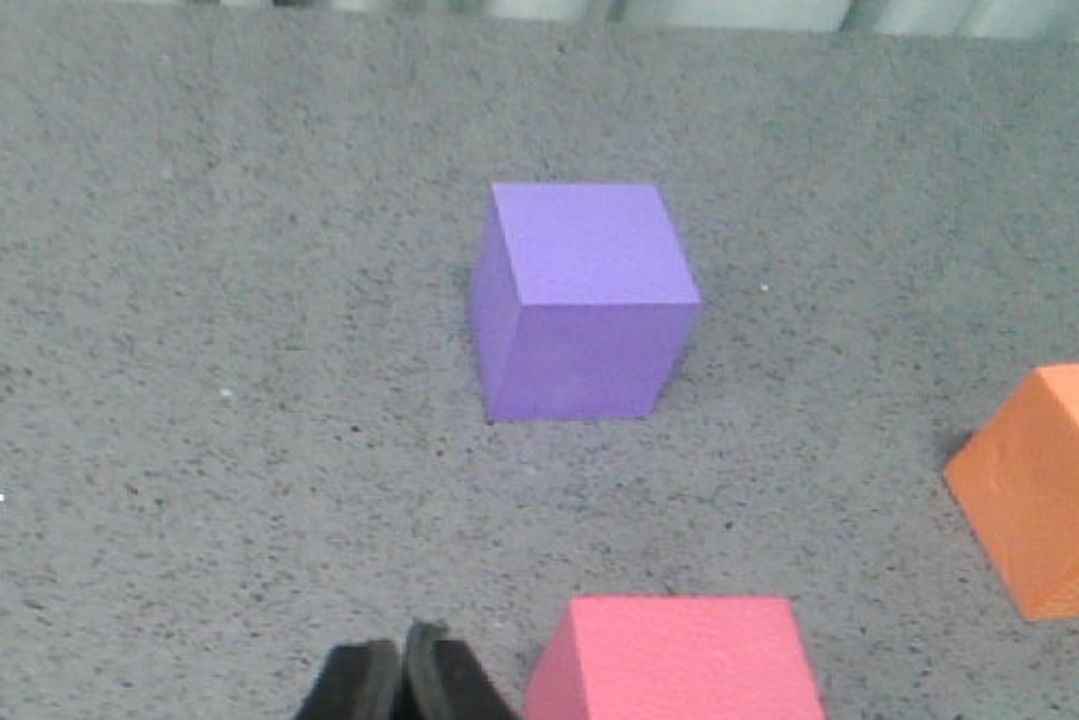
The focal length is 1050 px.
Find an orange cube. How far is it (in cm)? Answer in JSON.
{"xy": [1013, 478], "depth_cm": 35.6}
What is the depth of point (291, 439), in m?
0.370
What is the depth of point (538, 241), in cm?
35.5
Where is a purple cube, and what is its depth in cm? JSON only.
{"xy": [583, 301], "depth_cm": 34.0}
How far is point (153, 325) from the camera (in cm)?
39.6
